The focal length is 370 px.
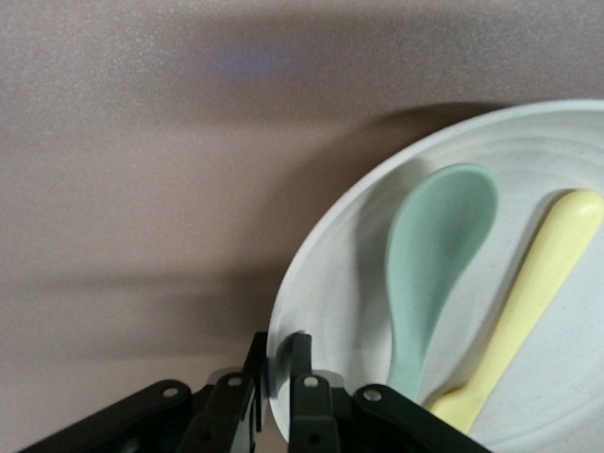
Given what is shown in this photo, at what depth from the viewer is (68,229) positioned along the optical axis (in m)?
0.139

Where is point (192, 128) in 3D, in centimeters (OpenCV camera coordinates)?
(-3.9, -3.5, 12.7)

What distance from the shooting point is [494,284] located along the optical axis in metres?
0.159

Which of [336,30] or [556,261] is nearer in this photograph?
[336,30]

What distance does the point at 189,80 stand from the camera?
0.395 feet

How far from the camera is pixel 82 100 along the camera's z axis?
12.1 cm

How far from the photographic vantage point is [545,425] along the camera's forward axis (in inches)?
7.58

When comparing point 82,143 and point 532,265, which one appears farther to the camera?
point 532,265

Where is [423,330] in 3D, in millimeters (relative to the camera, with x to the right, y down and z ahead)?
(48, 41, 148)

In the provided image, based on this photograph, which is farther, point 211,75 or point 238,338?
point 238,338

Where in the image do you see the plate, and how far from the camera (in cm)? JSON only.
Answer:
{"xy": [321, 275], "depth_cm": 14.6}

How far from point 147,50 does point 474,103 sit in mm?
113

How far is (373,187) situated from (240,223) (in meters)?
0.053

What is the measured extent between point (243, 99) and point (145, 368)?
130mm

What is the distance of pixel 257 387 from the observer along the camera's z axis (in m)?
0.127

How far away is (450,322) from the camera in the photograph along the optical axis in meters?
0.166

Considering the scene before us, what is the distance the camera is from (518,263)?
155 millimetres

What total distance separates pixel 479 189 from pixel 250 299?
0.100 m
